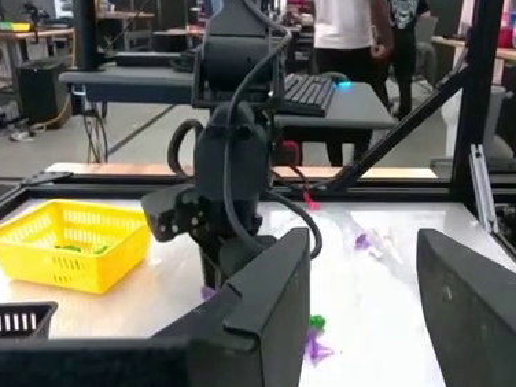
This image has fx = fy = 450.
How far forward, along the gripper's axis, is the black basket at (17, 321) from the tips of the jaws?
21.4 cm along the approach axis.
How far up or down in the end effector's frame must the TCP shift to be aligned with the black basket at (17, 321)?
It's 19.7 cm down in the gripper's frame.
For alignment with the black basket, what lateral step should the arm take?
Maybe 27.6 cm to the left.
